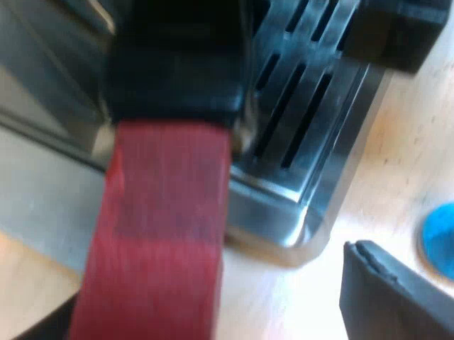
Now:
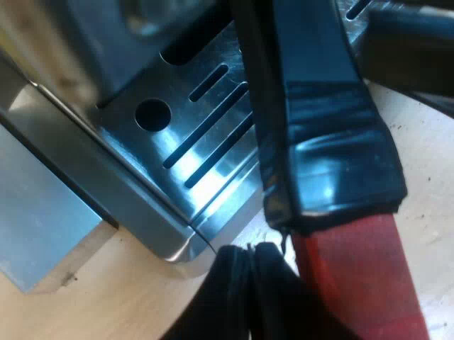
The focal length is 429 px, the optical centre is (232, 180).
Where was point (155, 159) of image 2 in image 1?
[243, 152]
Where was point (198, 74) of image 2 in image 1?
[254, 62]
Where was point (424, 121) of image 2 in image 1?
out of view
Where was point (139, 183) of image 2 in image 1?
[236, 179]
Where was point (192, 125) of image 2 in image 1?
[266, 109]
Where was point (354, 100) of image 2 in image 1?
moved
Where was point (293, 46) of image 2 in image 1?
out of view
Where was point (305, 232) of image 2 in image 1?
on the gripper
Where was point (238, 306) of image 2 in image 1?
on the gripper
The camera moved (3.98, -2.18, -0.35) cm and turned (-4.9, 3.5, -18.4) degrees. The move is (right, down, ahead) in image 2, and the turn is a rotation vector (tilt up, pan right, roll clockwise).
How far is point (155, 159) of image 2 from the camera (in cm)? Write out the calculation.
In image 1: (243, 152)
Lens distortion: small
Corrected for the turn = (243, 152) rotated by (4.9, -3.5, 18.4) degrees = (231, 116)
Shift in x = 231 - 155 = 76 px
Pixels from centre = 231 - 232 = -1 px
Depth = (focal length * move right - pixels from centre * move ahead) / shift = (429 * 3.98 - (-1) * (-0.35)) / 76 = (1707.42 - 0.35) / 76 = 1707.07 / 76 = 22.5 cm
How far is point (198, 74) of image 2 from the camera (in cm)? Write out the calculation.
In image 1: (254, 62)
Lens distortion: small
Corrected for the turn = (254, 62) rotated by (4.9, -3.5, 18.4) degrees = (271, 32)
Shift in x = 271 - 198 = 73 px
Pixels from centre = 271 - 232 = 39 px
Depth = (focal length * move right - pixels from centre * move ahead) / shift = (429 * 3.98 - 39 * (-0.35)) / 73 = (1707.42 - (-13.65)) / 73 = 1721.07 / 73 = 23.6 cm
